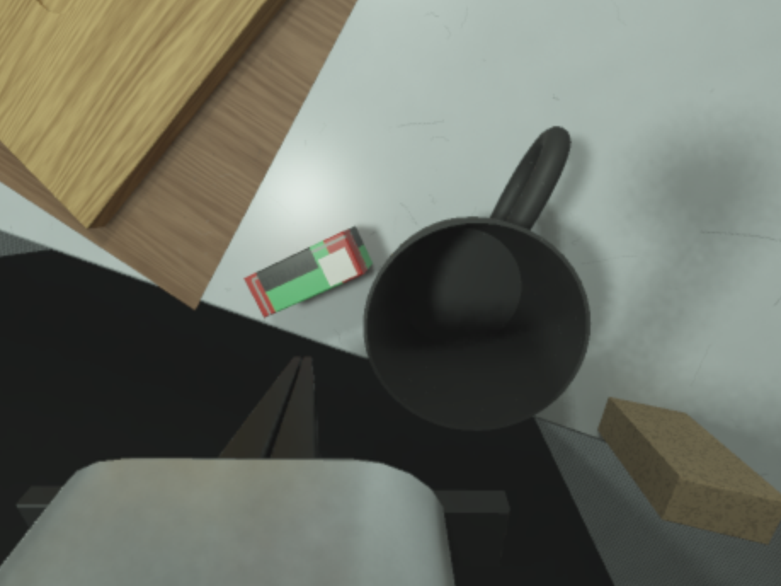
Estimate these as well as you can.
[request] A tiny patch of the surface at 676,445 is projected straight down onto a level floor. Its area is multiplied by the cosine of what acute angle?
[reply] about 90°
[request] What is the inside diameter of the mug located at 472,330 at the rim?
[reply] about 8.1 centimetres
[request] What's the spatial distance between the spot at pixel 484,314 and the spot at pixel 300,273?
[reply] about 10.4 centimetres
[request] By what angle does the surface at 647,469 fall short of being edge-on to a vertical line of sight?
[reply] about 0°
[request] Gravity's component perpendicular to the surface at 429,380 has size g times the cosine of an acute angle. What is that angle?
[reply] about 86°
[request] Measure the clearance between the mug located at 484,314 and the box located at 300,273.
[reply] about 0.9 centimetres
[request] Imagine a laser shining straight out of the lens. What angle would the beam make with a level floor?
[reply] about 76°
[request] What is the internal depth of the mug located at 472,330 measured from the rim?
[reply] about 7.6 centimetres
